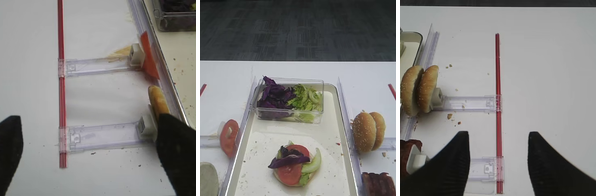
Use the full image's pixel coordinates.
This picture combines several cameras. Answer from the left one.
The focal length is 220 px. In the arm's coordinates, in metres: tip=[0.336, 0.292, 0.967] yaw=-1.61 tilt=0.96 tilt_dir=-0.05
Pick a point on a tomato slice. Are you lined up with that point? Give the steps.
Tomato slice: at (149, 59)
Going straight down, the gripper lands at: (87, 186)
Gap right in the picture ≈ 0.106 m
Gap up in the picture ≈ 0.185 m
Picture right, in the arm's axes = (cos(yaw), sin(yaw)) = (cos(-1.61), sin(-1.61)) = (-0.039, -0.999)
Picture up, in the arm's axes = (-sin(yaw), cos(yaw)) = (0.999, -0.039)
Move = gap right * picture right + gap up * picture up = 0.106 * (-0.039, -0.999) + 0.185 * (0.999, -0.039) = (0.181, -0.113) m
New position = tip + move = (0.336, 0.292) + (0.181, -0.113) = (0.517, 0.179) m
Distance to move = sqrt(0.181^2 + (-0.113)^2) = 0.213 m
Lined up (within 0.02 m)? 0.213 >= 0.02, so no
